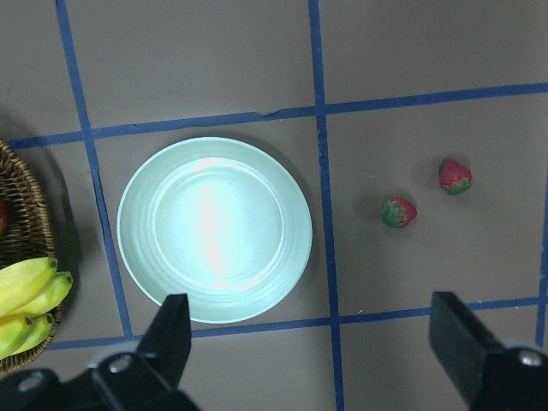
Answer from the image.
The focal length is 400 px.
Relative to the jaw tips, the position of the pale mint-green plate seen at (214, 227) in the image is higher.
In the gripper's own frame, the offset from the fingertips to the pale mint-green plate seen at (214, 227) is 0.088 m left, 0.041 m down and 0.261 m forward.
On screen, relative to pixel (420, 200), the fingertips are lower.
